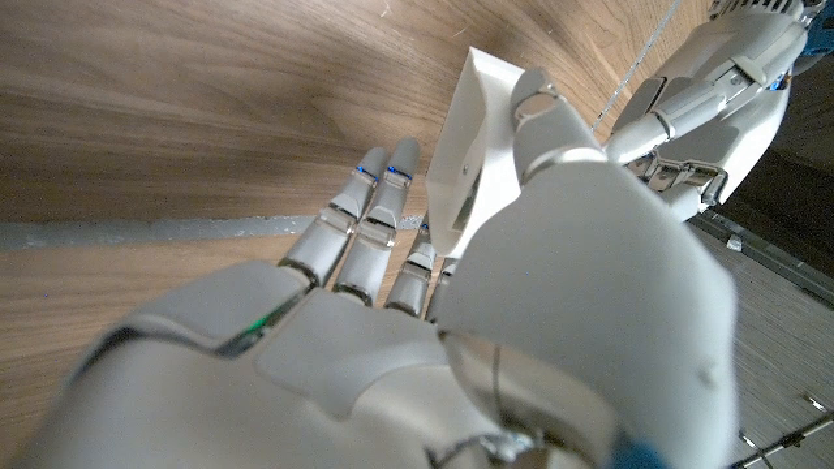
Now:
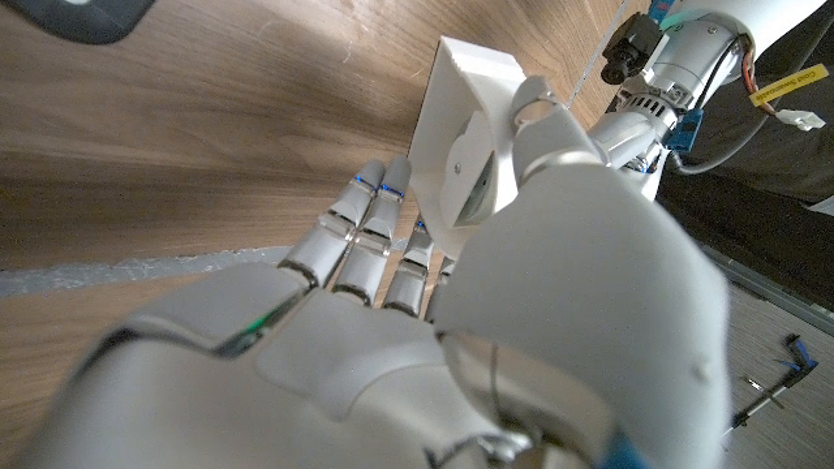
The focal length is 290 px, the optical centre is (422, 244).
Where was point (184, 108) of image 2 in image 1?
[215, 62]
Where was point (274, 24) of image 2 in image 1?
out of view
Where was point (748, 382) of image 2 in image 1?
[809, 401]
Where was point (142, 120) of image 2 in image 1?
[174, 73]
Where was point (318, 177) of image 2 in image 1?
[350, 145]
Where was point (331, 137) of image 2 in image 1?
[365, 101]
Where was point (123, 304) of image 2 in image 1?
[161, 262]
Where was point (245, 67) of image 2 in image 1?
[278, 17]
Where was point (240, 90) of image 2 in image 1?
[272, 44]
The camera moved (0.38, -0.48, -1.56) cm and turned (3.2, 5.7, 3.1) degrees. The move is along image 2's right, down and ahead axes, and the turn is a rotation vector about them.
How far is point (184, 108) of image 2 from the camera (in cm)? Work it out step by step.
Match in image 1: (215, 62)
Lens distortion: small, but non-square pixels can throw off triangulation
Depth: about 17.2 cm
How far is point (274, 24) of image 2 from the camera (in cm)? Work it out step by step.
Match in image 1: out of view, so can't triangulate
Depth: about 18.0 cm
